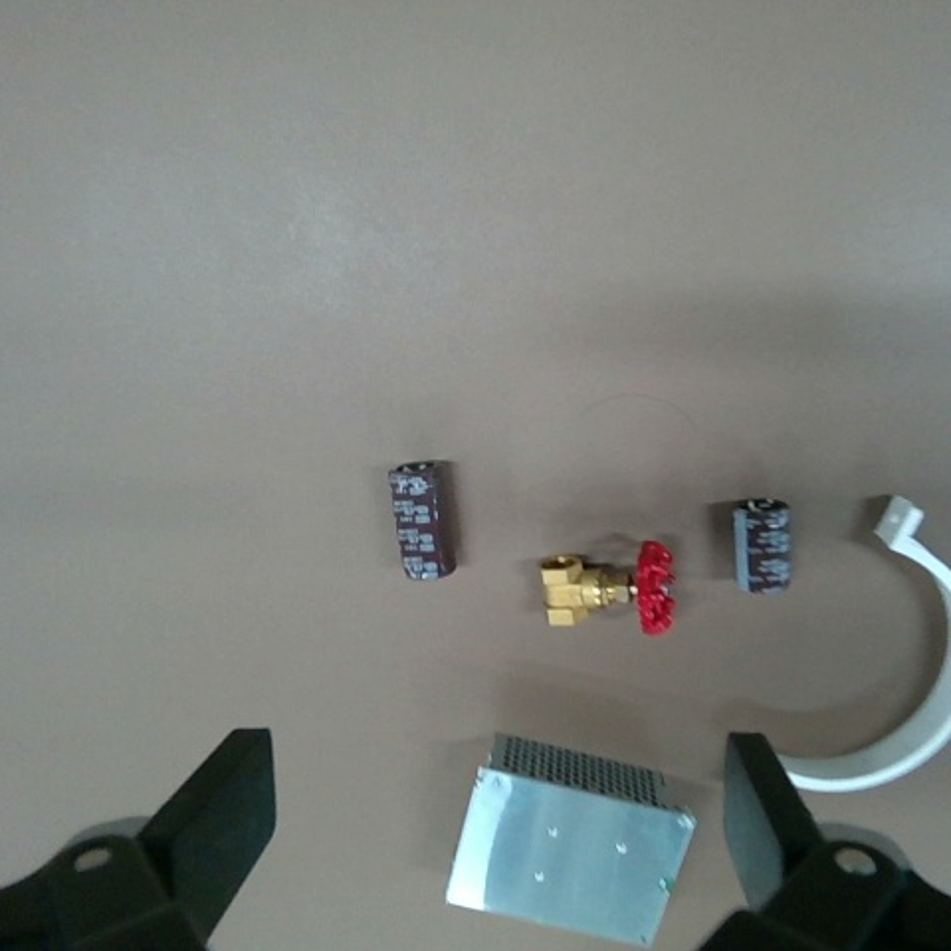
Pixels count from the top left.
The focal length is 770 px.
To crop this photo so the white C-shaped clip at (912, 743) is cut out but the dark brown electrolytic capacitor at (419, 484) stays in, which side should be trimmed: right or left? -> right
Seen from behind a backlit sign showing this photo, does the white C-shaped clip at (912, 743) appear to the right or left of the dark brown electrolytic capacitor at (419, 484)? -> left
Trimming the image upward from its lower edge, which of the white C-shaped clip at (912, 743) or the dark brown electrolytic capacitor at (419, 484) is the first to be trimmed off? -> the white C-shaped clip
With a dark bar growing down from the image's top, would the dark brown electrolytic capacitor at (419, 484) stay uncovered longer than the white C-shaped clip at (912, 743)? -> no
